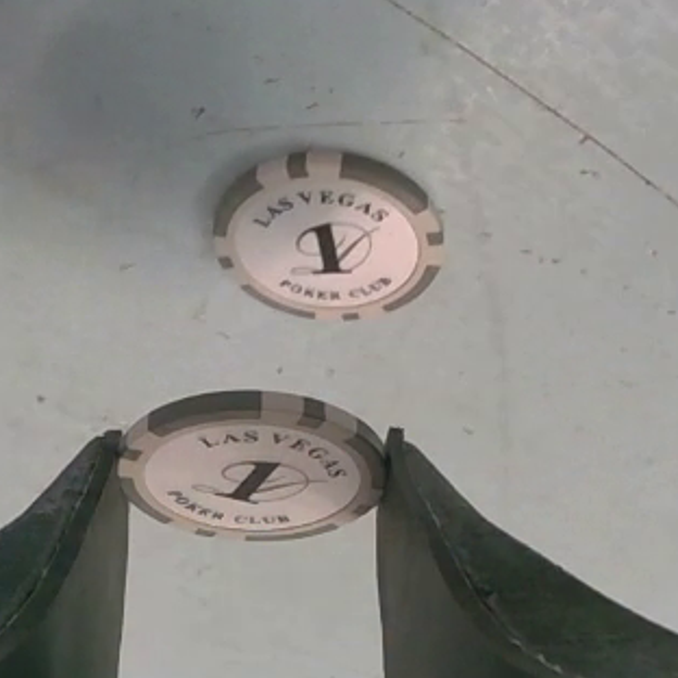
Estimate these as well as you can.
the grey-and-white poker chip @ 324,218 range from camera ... 6 in.
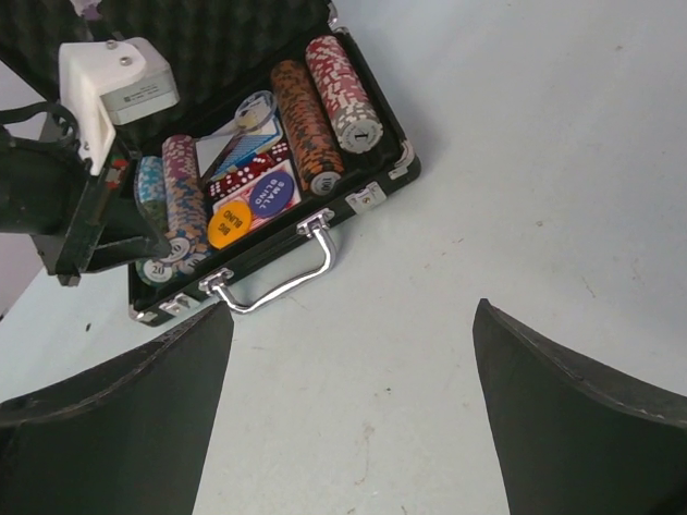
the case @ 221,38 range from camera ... 19 in.
